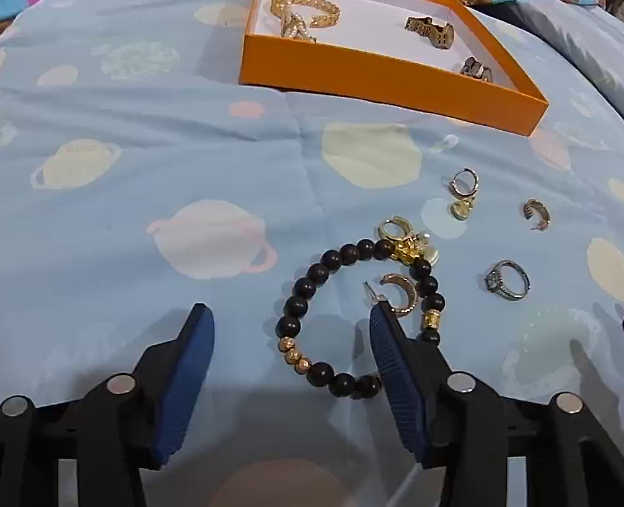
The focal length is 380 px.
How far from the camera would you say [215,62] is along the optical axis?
0.209m

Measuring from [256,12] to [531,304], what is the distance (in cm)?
25.5

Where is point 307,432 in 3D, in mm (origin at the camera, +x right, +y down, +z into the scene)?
(-1, 57, 112)

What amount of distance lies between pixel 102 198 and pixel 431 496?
0.556 ft

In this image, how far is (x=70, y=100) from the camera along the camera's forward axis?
17.0 centimetres

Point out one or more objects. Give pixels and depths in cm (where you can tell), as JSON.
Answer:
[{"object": "silver ring", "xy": [507, 278]}, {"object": "gold chain bracelet", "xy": [306, 15]}, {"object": "dangling earring", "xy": [462, 193], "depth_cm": 18.3}, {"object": "orange tray", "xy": [389, 82], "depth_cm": 20.0}, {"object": "small hoop", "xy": [536, 214]}]

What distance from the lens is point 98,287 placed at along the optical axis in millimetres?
122

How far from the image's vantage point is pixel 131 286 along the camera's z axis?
0.125 m

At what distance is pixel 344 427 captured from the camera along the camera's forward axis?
0.378 ft

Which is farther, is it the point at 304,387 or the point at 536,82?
the point at 536,82

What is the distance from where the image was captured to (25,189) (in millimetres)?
135

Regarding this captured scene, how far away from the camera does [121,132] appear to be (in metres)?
0.163

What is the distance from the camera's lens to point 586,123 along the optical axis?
28.2cm

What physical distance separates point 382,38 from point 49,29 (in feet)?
0.903

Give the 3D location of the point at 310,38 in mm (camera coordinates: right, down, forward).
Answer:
(1, -154, 243)

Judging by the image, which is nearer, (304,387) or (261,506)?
(261,506)

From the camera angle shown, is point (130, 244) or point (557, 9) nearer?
point (130, 244)
